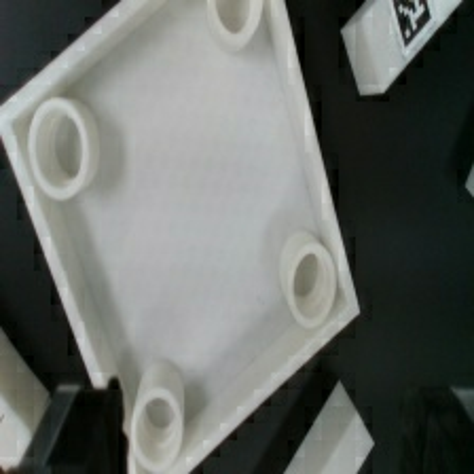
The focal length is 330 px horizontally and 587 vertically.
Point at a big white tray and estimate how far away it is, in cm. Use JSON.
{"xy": [191, 212], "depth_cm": 23.0}
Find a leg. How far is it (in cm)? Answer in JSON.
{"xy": [403, 39], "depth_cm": 21.4}
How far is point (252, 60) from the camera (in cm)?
22.5
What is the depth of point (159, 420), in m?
0.243
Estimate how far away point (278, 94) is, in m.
0.230
